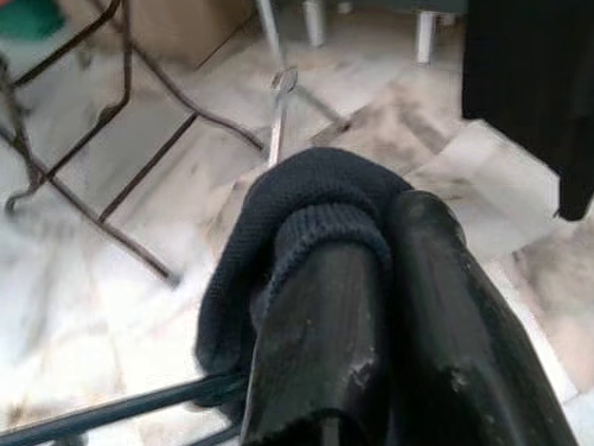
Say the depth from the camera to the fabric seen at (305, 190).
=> 8.4 cm
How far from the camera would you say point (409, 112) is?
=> 134.1 cm
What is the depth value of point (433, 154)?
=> 121.7 cm
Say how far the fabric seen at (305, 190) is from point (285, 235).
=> 1.0 cm
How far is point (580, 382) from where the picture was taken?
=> 80.7 cm
